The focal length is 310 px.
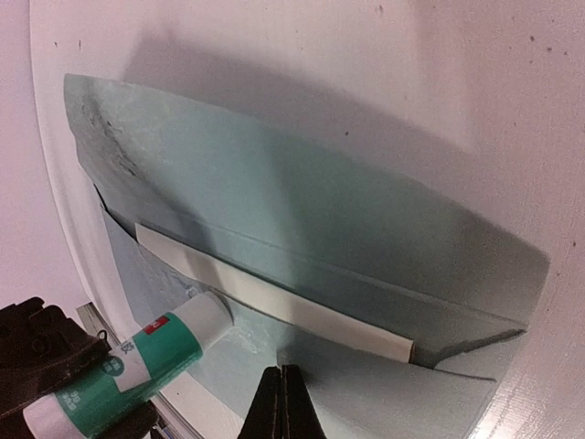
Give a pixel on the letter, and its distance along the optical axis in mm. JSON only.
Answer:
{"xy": [274, 306], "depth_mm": 86}

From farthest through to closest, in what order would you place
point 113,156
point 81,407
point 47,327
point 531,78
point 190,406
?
point 190,406 → point 113,156 → point 47,327 → point 81,407 → point 531,78

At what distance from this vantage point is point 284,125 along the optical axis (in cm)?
6.4

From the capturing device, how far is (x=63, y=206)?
371mm

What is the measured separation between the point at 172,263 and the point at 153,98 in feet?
0.220

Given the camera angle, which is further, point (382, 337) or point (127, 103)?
point (127, 103)

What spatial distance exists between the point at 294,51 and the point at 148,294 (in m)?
0.166

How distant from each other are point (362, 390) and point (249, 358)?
50 millimetres

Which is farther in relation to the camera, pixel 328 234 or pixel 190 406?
pixel 190 406

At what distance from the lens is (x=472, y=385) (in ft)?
0.170

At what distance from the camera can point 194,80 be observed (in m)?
0.079

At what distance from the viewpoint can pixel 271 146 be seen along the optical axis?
0.067 meters

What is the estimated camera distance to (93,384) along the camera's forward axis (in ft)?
0.218

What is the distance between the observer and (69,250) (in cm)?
49.5

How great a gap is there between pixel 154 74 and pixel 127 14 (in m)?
0.037

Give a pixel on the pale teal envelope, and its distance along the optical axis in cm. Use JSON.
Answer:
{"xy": [302, 201], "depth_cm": 6.7}

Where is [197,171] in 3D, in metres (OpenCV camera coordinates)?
(-0.026, -0.014, 0.090)

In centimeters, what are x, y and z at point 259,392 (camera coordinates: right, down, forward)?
(-0.7, 4.6, 7.6)

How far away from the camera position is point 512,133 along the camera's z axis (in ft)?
0.117
